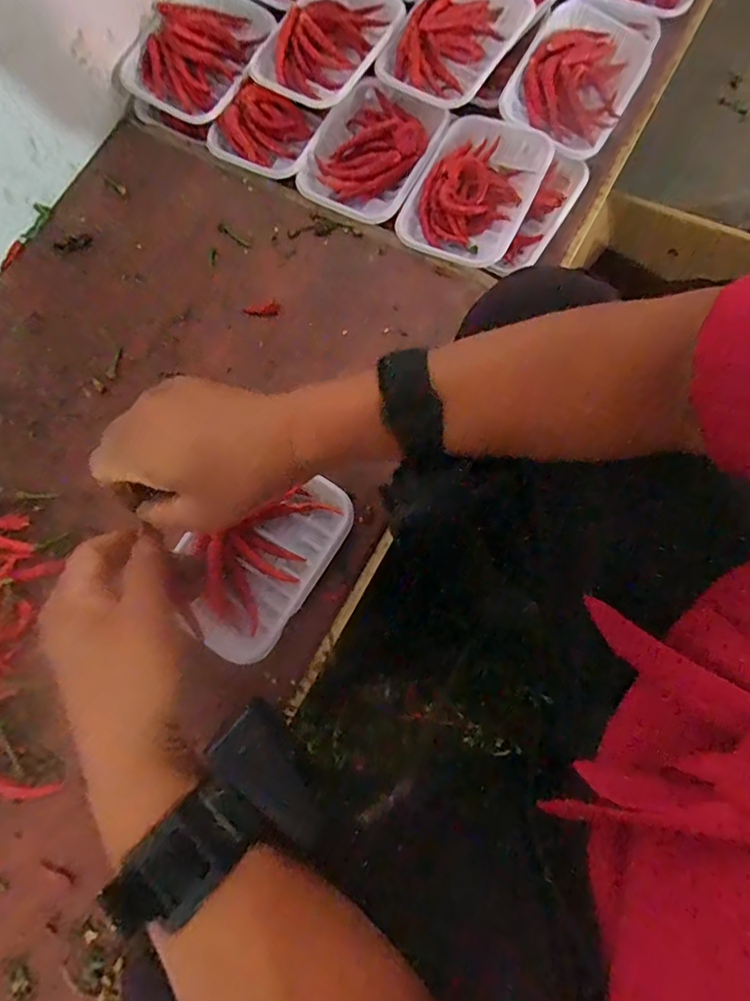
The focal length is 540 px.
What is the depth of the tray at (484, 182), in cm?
44.9
